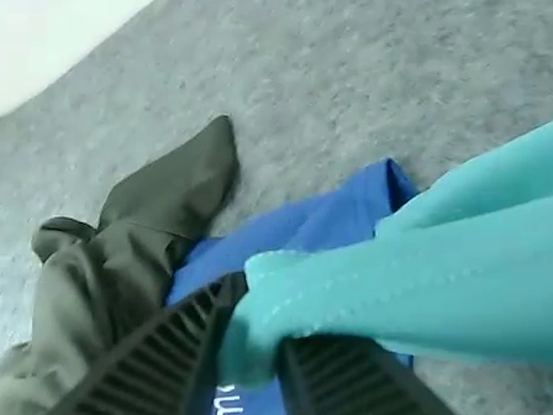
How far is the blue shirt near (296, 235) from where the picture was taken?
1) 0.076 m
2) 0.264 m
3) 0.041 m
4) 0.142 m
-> 2)
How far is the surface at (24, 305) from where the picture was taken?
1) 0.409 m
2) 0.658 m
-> 1)
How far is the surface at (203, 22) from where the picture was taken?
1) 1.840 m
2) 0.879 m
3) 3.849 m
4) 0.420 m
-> 4)
